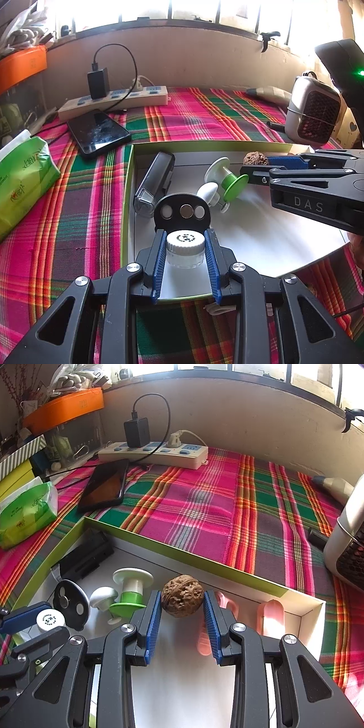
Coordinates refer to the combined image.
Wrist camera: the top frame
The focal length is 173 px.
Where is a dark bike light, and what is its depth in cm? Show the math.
Pixel: (155, 179)
Opposite edges: (144, 178), (166, 190)
Span in the image = √((166 - 144)² + (190 - 178)²) = 25 px
Actual span ≈ 2.3 cm
Depth = focal length × actual span / span in the image = 173 × 2.3 / 25 = 15.9 cm
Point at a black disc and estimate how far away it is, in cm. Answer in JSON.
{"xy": [182, 211], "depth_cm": 13.2}
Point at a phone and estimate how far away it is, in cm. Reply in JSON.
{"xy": [98, 134], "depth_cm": 23.1}
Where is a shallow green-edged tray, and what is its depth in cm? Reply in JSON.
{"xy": [129, 179], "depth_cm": 14.5}
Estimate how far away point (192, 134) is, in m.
0.25
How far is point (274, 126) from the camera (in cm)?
30.0
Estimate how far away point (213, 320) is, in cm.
10.0
